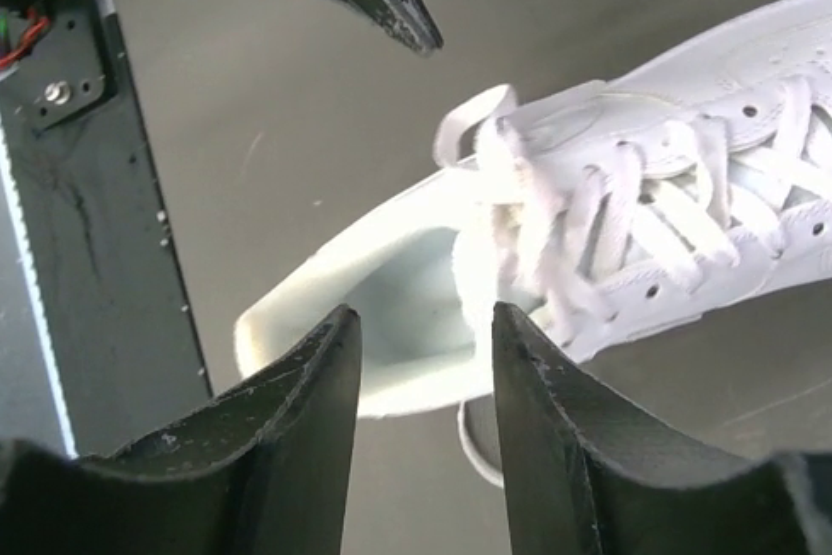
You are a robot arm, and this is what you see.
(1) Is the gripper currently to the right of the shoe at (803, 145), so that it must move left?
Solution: no
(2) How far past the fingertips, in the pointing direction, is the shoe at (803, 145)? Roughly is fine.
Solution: Close to 60mm.
